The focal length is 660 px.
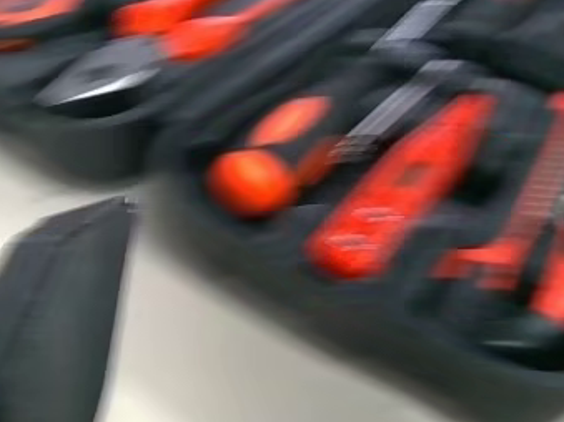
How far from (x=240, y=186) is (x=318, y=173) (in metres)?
0.028

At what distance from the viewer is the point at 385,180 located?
203mm

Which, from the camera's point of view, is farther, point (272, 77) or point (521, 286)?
point (272, 77)

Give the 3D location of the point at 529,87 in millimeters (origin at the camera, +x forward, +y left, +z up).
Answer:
(264, -102, 51)

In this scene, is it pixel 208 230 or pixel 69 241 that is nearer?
pixel 69 241

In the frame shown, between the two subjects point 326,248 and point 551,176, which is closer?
point 326,248

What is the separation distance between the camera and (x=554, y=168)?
0.216m

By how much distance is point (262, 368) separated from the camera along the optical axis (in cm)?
17.0

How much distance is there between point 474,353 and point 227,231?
2.74 inches

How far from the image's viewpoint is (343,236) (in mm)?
181

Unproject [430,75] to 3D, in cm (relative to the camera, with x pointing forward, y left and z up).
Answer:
(24.8, -5.7, 5.2)

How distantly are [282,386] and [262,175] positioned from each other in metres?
0.062

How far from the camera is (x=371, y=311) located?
0.160 m

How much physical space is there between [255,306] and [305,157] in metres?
0.050

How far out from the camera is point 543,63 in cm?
26.5

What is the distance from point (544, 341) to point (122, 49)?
0.169 m

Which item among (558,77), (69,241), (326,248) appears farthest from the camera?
(558,77)

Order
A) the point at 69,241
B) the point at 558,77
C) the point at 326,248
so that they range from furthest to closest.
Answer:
the point at 558,77, the point at 326,248, the point at 69,241

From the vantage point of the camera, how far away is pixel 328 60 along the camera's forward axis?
24.5cm

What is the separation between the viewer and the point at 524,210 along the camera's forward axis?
202 mm

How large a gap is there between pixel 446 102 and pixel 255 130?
0.246 feet

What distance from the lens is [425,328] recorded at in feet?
0.512

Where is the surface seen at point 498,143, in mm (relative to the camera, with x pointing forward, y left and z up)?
(221, -74, 23)
